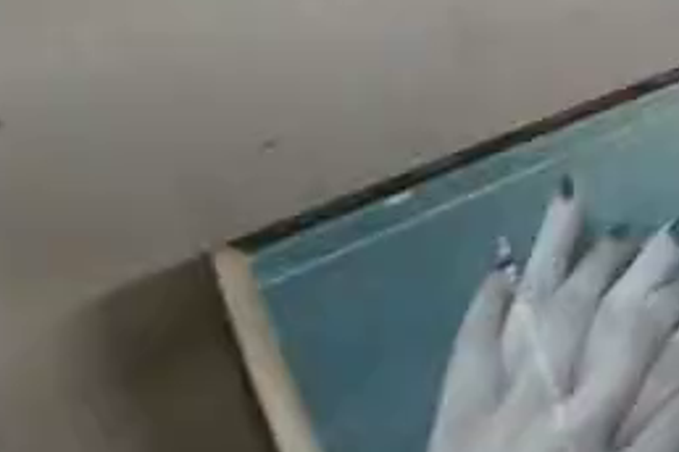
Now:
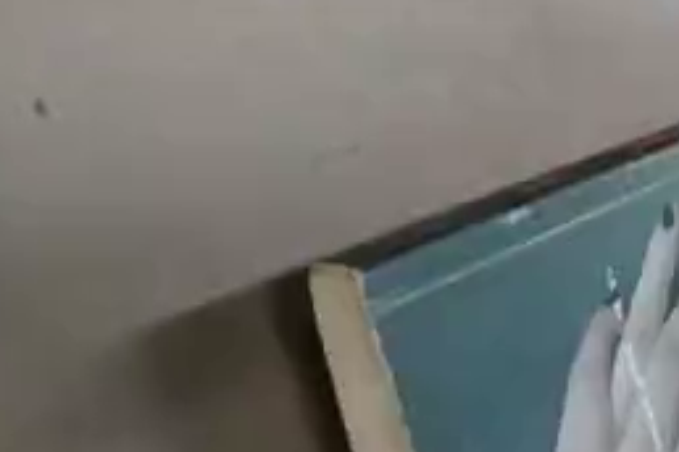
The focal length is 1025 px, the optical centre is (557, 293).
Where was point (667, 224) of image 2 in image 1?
[566, 195]
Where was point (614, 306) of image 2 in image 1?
[507, 270]
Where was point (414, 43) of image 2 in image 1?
[329, 46]
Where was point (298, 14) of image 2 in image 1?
[217, 31]
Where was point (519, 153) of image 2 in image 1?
[436, 135]
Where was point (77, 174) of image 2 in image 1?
[25, 180]
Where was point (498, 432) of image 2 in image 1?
[382, 382]
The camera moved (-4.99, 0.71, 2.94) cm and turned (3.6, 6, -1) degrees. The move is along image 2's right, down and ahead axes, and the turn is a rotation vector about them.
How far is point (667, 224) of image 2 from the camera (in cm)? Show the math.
Same point in image 1: (566, 195)
Lens distortion: small
Corrected for the turn = (566, 195) rotated by (-3.6, -6, 1) degrees = (460, 259)
Shift in x = 460 - 667 = -207 px
Pixels from centre = 460 - 557 = -97 px
Depth = (focal length · move right - pixels from centre · move ahead) / shift = (1025 · (-4.99) - (-97) · 2.94) / (-207) = (-5114.75 - (-285.18)) / (-207) = -4829.57 / (-207) = 23.3 cm
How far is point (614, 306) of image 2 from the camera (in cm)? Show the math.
Same point in image 1: (507, 270)
Lens distortion: small
Corrected for the turn = (507, 270) rotated by (-3.6, -6, 1) degrees = (398, 333)
Shift in x = 398 - 614 = -216 px
Pixels from centre = 398 - 557 = -159 px
Depth = (focal length · move right - pixels from centre · move ahead) / shift = (1025 · (-4.99) - (-159) · 2.94) / (-216) = (-5114.75 - (-467.46)) / (-216) = -4647.29 / (-216) = 21.5 cm
